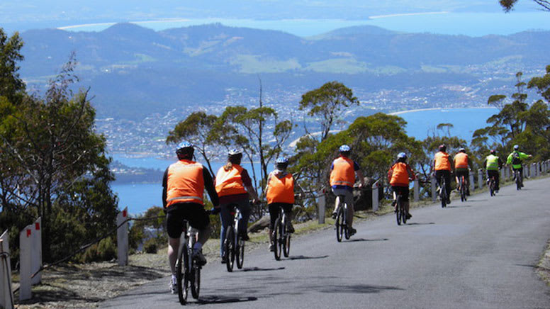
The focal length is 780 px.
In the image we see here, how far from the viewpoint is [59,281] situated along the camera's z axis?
12.0m

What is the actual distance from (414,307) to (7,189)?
1428 centimetres

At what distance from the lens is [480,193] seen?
32719 mm

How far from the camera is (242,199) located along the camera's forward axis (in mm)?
11555

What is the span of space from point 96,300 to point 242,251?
258cm

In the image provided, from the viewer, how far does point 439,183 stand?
2497 centimetres

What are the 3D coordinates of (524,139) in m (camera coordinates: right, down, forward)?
(24.96, -1.46, 78.12)

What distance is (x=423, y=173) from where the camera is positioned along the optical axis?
68.6 m

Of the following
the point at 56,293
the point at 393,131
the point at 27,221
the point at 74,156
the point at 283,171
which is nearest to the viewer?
the point at 56,293

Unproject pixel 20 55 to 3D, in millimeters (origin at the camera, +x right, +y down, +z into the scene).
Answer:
(-11271, -4374, 34500)

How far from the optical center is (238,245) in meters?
11.8

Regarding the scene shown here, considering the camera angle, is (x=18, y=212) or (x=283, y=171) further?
(x=18, y=212)

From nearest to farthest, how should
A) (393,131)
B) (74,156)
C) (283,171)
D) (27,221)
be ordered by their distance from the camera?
(283,171)
(27,221)
(74,156)
(393,131)

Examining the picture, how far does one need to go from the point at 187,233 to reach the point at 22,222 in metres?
7.29

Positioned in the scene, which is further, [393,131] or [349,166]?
[393,131]

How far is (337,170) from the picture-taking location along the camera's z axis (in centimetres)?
1498

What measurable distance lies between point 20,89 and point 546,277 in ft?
90.3

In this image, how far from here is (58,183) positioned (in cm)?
2200

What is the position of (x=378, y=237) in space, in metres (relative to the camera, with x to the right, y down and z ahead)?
(2.13, 1.71, 16.02)

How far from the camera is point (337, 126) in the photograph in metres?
64.1

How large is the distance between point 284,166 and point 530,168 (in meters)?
41.2

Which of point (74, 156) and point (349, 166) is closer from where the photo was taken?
point (349, 166)

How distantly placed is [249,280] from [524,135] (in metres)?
72.8
